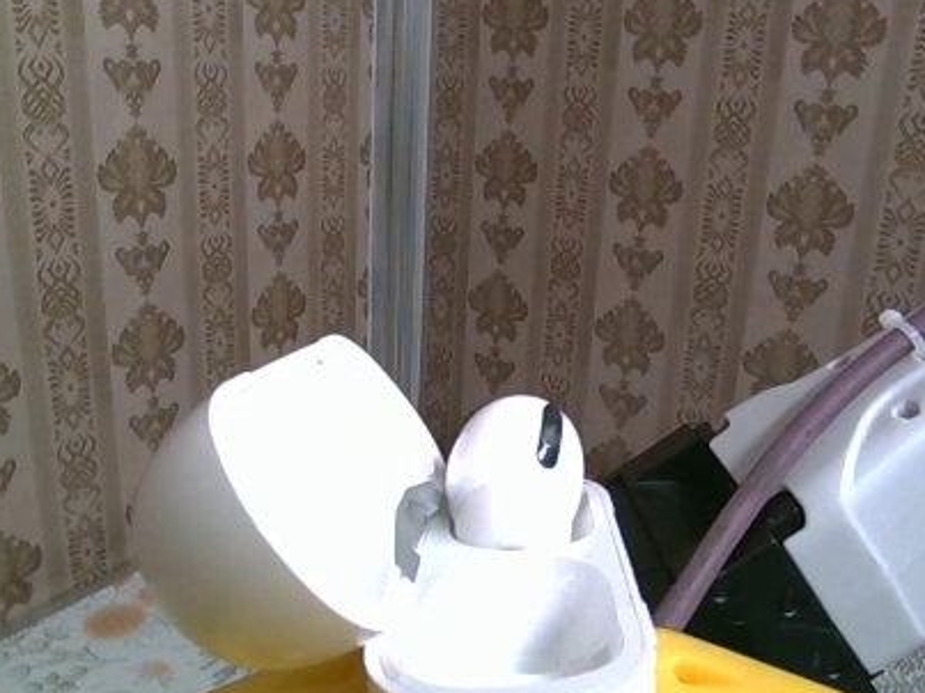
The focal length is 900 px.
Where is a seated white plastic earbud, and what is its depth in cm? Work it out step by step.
Pixel: (515, 471)
Endpoints: (446, 471), (581, 471)
Apparent span = 581 - 446 = 135 px
True span ≈ 1.3 cm
Distance = focal length * true span / apparent span = 900 * 1.3 / 135 = 8.7 cm
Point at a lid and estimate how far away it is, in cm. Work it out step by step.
Pixel: (274, 492)
Endpoints: (217, 390), (369, 637)
Apparent span = sqrt((369 - 217)^2 + (637 - 390)^2) = 290 px
True span ≈ 2.1 cm
Distance = focal length * true span / apparent span = 900 * 2.1 / 290 = 6.5 cm
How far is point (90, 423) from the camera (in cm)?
67.4
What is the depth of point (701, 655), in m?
0.080
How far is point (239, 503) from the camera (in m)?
0.057
